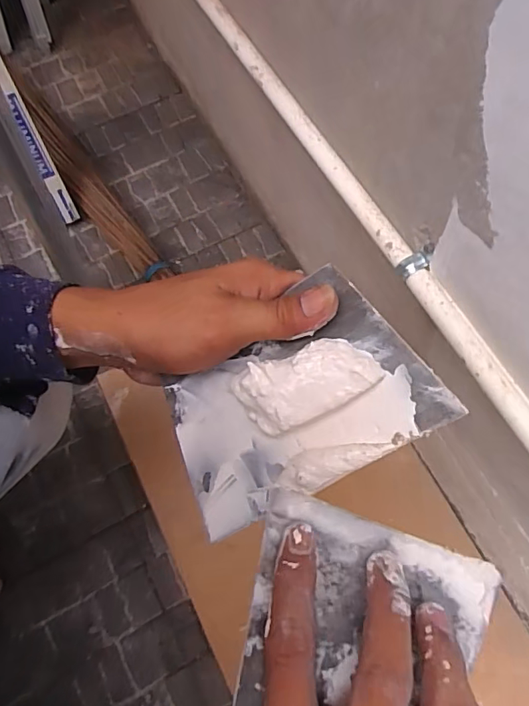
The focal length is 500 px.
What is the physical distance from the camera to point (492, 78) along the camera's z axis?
280 mm

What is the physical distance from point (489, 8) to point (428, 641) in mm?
304

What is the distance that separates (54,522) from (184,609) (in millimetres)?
196

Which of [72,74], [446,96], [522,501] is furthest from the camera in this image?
[72,74]

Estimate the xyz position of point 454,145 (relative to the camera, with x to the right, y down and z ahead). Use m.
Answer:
(0.124, -0.135, 0.326)

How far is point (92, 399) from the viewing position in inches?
27.19

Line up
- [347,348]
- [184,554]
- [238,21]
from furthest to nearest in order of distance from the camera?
[184,554] → [238,21] → [347,348]

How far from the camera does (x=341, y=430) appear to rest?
262mm

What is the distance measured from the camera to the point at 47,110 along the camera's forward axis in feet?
2.771

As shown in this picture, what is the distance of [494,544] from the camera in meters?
0.558

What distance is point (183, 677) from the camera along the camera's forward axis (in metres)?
0.567

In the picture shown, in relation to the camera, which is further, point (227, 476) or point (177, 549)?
point (177, 549)

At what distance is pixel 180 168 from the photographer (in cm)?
81.4

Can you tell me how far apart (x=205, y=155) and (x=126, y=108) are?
0.556 ft

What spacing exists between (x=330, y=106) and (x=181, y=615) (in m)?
0.572

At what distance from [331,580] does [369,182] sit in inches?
13.47

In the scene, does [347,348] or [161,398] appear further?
[161,398]

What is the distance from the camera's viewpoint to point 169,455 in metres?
0.653

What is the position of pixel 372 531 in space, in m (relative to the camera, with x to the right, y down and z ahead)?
(0.049, 0.081, 0.228)

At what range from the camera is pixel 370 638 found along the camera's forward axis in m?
0.187

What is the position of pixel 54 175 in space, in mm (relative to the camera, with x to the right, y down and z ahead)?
(-298, -251, 710)

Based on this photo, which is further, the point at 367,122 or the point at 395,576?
the point at 367,122

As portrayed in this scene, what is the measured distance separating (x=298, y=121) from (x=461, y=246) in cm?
22.0
